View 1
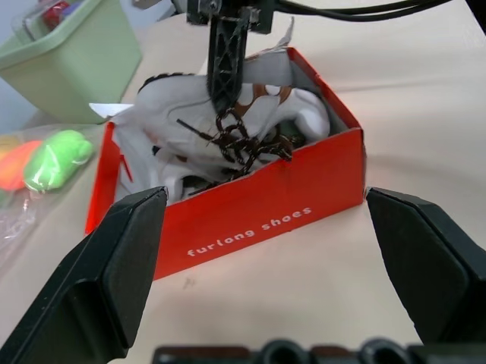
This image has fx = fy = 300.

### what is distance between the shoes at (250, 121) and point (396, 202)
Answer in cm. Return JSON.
{"answer_cm": 14.1}

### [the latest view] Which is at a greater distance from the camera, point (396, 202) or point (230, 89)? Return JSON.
{"answer": "point (230, 89)"}

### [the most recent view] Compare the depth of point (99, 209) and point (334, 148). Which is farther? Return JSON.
{"answer": "point (99, 209)"}

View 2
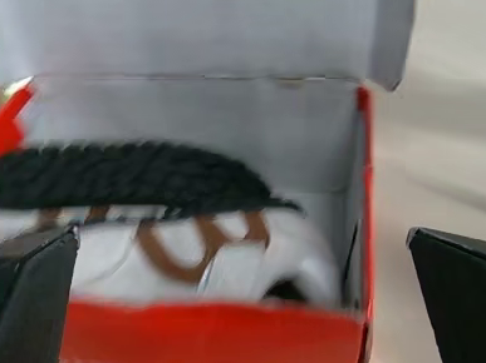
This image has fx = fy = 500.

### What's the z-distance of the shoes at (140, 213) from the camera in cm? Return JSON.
{"answer_cm": 23.4}

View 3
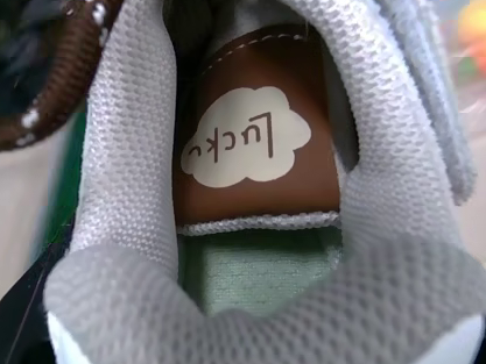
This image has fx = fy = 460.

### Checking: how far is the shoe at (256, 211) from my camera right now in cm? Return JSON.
{"answer_cm": 8.3}

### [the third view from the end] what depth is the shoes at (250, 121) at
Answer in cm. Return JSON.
{"answer_cm": 21.2}

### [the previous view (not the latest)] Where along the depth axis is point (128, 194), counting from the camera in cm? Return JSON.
{"answer_cm": 23.7}

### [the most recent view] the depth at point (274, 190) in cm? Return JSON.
{"answer_cm": 8.1}

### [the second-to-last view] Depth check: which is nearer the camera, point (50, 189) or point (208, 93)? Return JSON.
{"answer": "point (50, 189)"}

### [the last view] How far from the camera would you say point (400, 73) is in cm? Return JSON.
{"answer_cm": 6.5}

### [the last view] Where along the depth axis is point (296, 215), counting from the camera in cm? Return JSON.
{"answer_cm": 8.1}

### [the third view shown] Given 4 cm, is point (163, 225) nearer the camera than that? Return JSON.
{"answer": false}

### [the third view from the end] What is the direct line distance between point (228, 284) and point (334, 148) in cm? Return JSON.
{"answer_cm": 12.7}

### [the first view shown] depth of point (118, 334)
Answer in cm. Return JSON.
{"answer_cm": 6.5}

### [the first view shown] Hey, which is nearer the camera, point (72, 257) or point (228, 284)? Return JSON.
{"answer": "point (72, 257)"}

